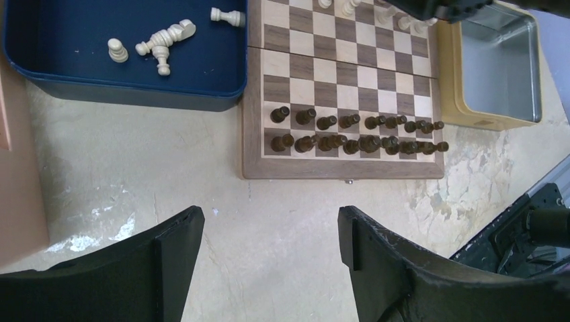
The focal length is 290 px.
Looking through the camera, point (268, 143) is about 0.31 m away.
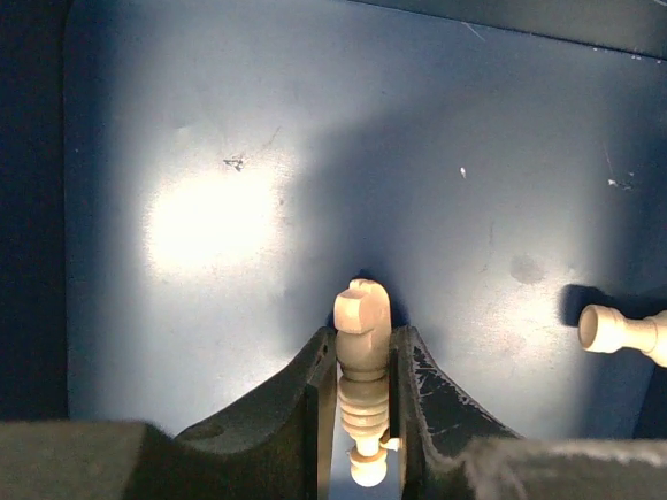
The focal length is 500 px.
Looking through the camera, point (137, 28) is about 0.13 m away.
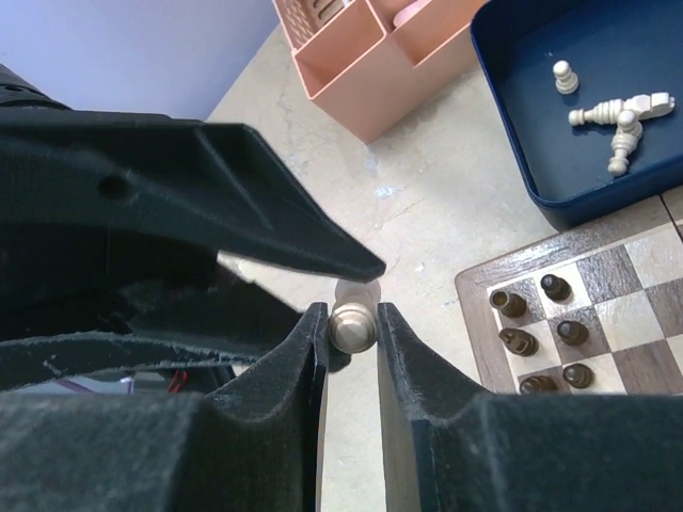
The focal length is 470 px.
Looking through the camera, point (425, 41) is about 0.40 m away.
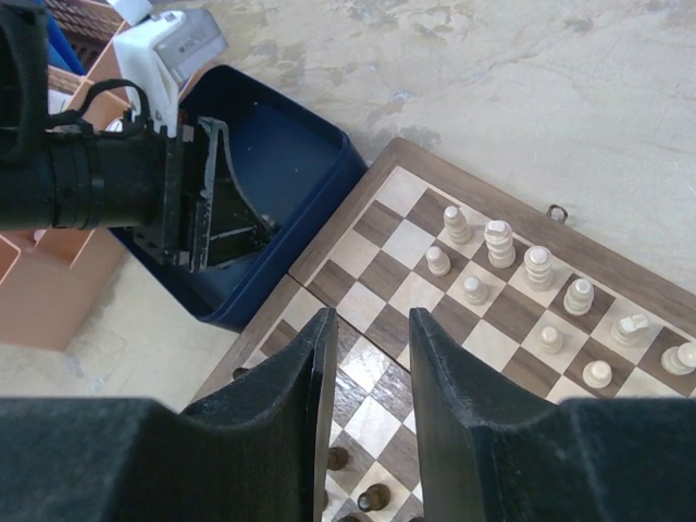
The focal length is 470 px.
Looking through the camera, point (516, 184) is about 0.36 m away.
